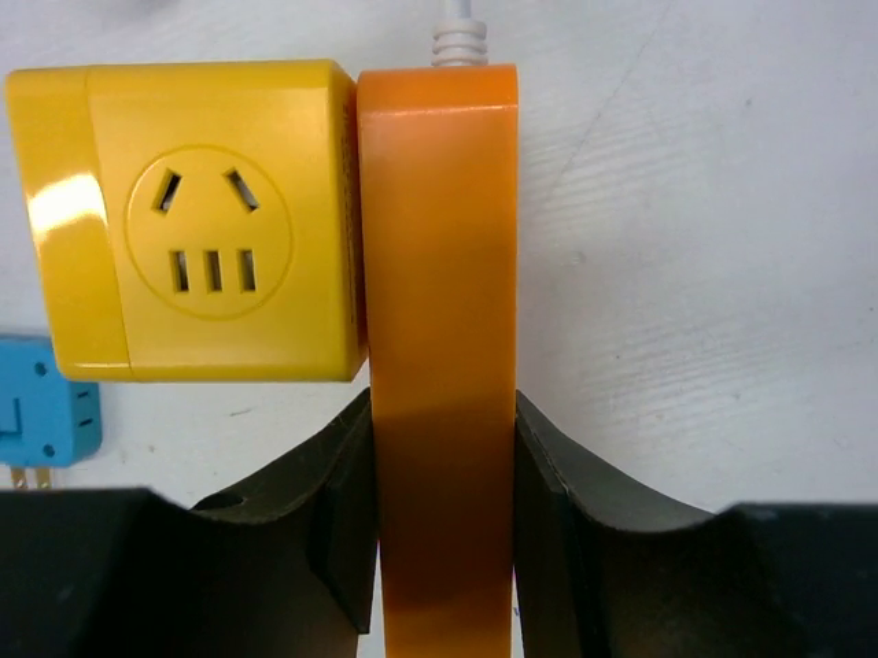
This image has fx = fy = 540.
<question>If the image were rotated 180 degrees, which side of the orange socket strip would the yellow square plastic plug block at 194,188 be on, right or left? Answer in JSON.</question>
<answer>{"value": "right"}</answer>
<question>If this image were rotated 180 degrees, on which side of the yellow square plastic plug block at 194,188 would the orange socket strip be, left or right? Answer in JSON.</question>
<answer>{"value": "left"}</answer>
